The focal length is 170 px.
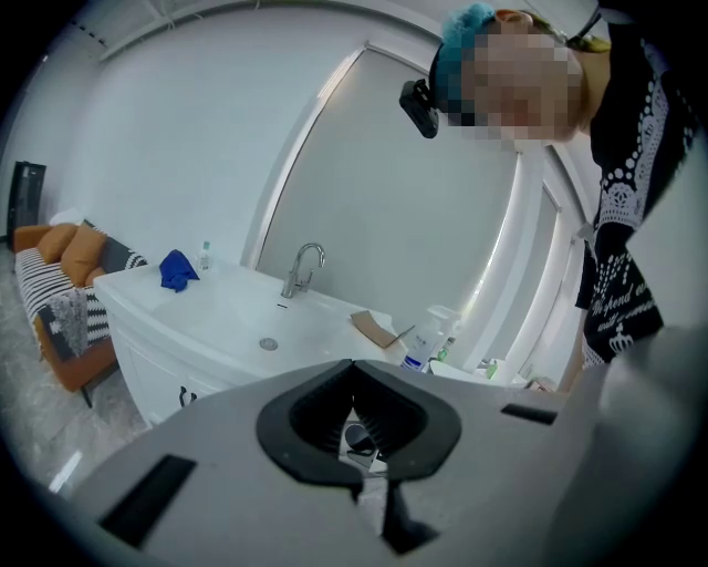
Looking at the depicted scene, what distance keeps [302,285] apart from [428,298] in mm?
830

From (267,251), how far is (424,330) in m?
0.84

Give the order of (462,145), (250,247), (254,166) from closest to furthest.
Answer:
(254,166) < (250,247) < (462,145)

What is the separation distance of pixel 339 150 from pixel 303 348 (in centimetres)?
97.5

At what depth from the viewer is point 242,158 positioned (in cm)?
57.8

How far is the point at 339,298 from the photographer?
0.97 m

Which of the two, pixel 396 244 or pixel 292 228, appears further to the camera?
pixel 396 244

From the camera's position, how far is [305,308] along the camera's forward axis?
67.9 centimetres

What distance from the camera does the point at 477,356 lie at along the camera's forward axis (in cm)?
106.7

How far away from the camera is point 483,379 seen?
43.71 inches

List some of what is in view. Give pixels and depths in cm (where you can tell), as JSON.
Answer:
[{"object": "chrome faucet", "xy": [290, 286], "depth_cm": 67.2}, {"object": "crumpled blue cloth", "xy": [175, 269]}]

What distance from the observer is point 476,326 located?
1086 mm

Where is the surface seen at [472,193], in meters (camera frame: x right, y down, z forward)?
(0.858, -0.615, 0.936)

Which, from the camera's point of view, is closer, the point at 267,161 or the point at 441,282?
the point at 267,161

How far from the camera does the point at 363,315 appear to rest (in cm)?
75.1

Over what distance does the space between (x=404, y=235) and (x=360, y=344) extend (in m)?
0.68

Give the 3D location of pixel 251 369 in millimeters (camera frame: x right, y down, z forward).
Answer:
(-189, 170, 271)

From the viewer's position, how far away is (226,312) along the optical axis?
1.461 ft
